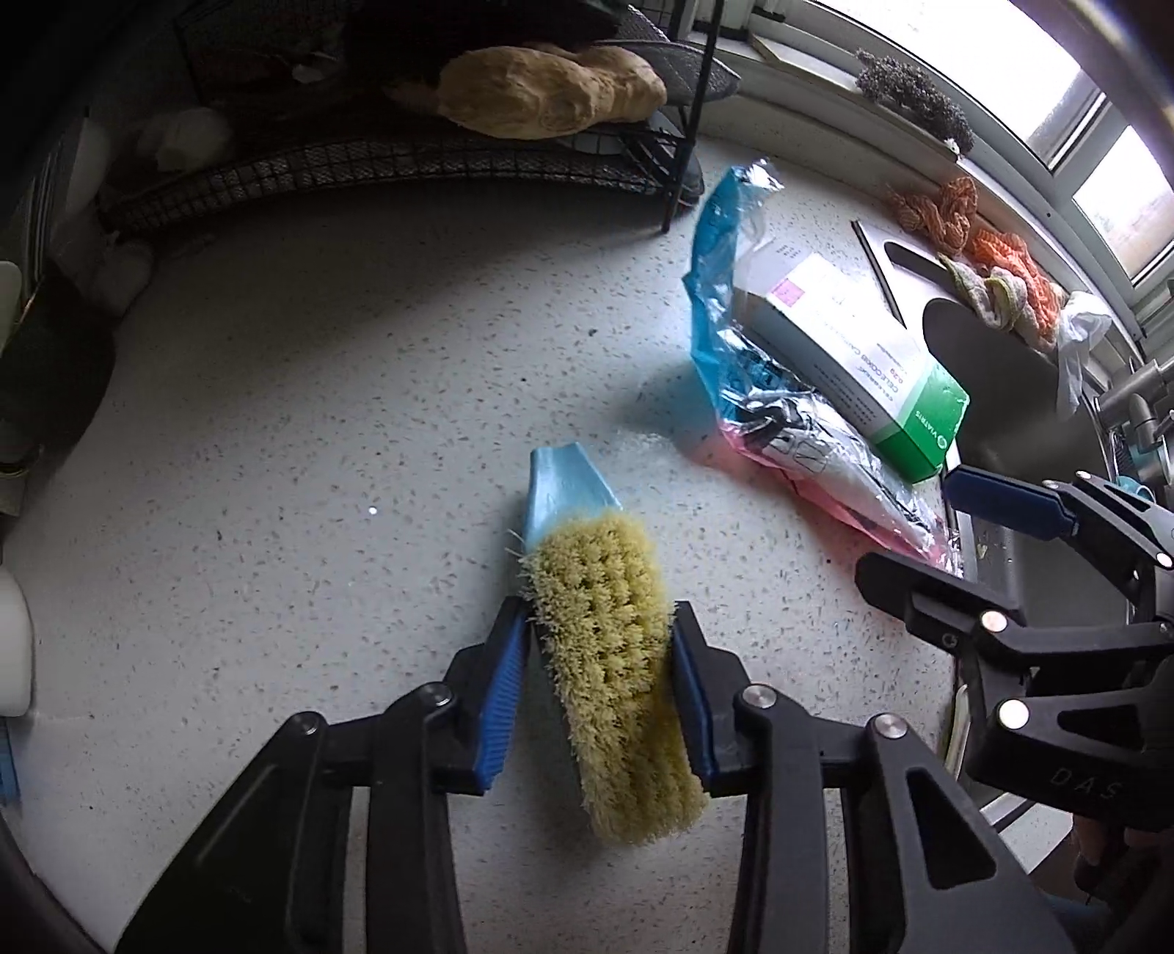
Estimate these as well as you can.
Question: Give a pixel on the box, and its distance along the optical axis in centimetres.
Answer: [852, 353], 15.5 cm

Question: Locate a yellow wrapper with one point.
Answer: Yellow wrapper not found.

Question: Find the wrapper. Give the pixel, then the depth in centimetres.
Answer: [778, 434], 14.8 cm

